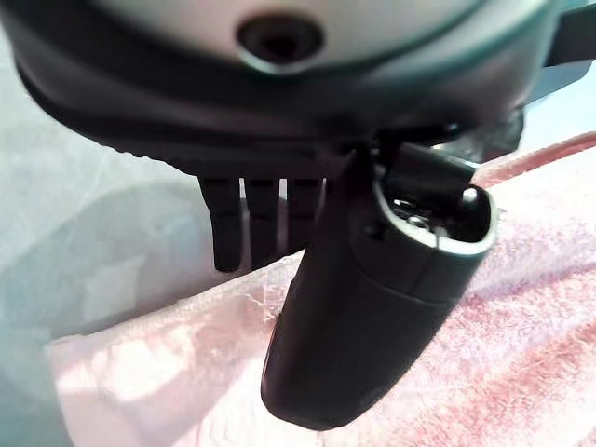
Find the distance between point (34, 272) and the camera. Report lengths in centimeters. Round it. 16 cm.
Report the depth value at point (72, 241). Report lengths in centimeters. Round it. 16 cm.
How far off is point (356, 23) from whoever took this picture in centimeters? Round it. 4 cm.
